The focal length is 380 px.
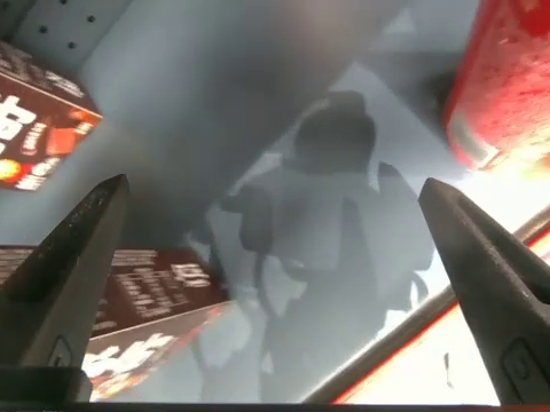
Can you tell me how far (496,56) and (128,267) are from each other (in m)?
0.158

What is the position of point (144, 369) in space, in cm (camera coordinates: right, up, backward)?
(-7.4, -9.3, -20.7)

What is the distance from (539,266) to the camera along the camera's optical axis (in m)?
0.091

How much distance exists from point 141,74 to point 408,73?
17.7 centimetres

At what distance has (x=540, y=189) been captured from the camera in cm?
18.6

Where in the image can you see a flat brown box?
(108, 303)

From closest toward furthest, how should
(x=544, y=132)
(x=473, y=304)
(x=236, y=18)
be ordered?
(x=473, y=304) < (x=544, y=132) < (x=236, y=18)

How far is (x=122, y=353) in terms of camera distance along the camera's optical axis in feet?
0.517

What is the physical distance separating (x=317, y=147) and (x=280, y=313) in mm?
98

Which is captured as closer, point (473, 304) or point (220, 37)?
point (473, 304)

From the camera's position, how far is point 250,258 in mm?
226

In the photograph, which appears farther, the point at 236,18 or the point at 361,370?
the point at 236,18

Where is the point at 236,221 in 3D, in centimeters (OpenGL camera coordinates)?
(-2.4, -0.9, -23.1)

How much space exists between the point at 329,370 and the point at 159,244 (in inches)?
5.15

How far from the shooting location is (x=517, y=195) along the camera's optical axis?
18.9 cm

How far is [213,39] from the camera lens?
246mm

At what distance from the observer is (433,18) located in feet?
0.675

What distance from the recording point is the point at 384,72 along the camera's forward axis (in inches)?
8.31
